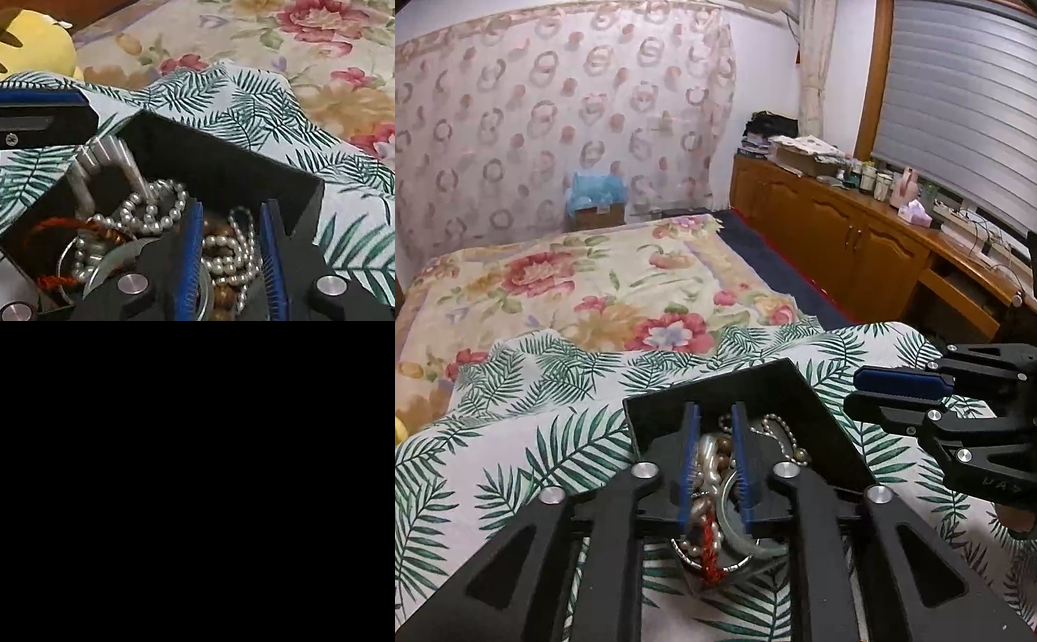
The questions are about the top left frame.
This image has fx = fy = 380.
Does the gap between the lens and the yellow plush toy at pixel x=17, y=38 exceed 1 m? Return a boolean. False
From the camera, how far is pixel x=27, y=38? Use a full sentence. Pixel x=27, y=38 sits 0.661 m from the camera.
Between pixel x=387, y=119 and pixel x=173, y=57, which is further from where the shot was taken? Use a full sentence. Between pixel x=173, y=57 and pixel x=387, y=119, the object deeper in the scene is pixel x=173, y=57.
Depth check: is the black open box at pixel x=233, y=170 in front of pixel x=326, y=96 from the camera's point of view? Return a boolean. True
